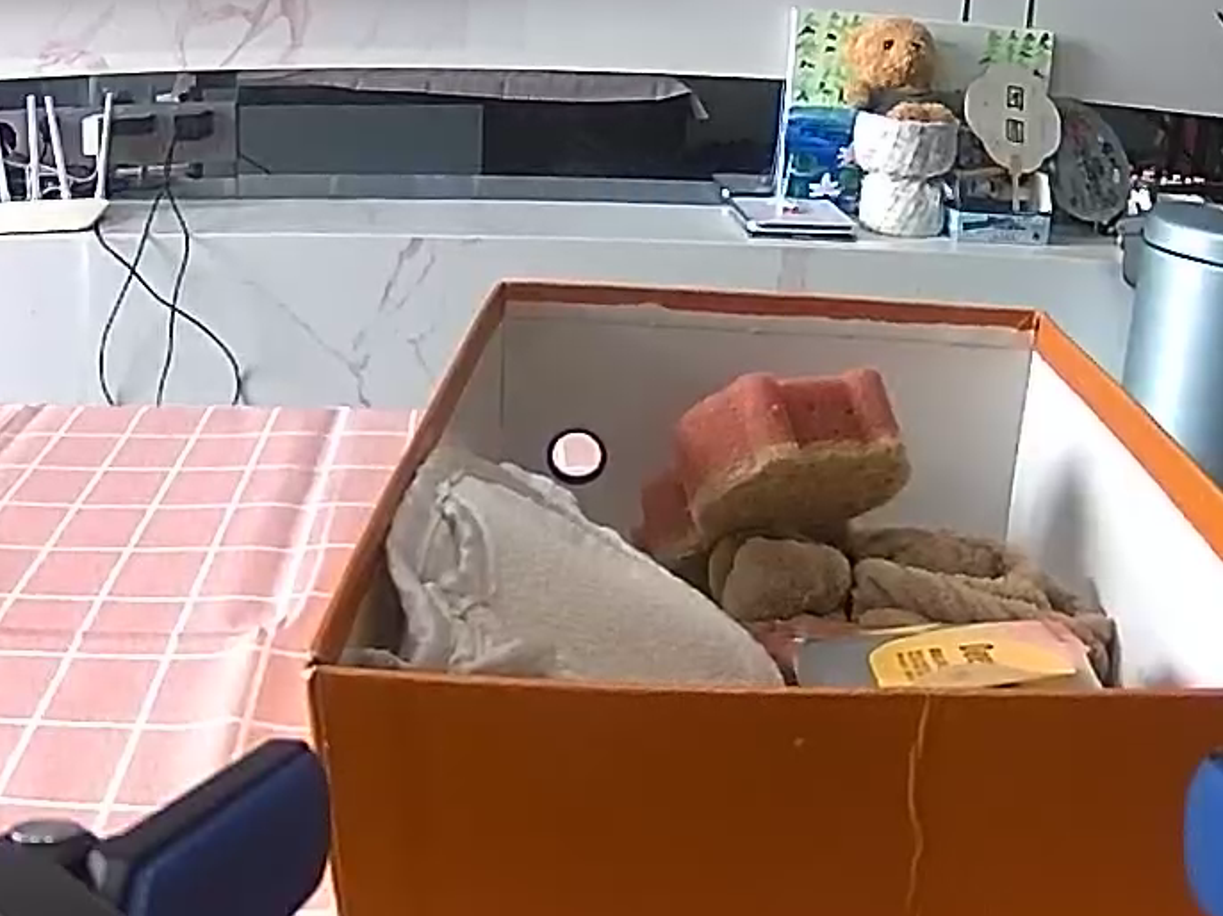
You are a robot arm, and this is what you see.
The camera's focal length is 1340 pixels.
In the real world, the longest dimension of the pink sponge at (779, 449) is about 3.1 in.
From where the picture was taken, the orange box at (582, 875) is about 9.3 in away.
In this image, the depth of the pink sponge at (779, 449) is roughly 15.8 in.
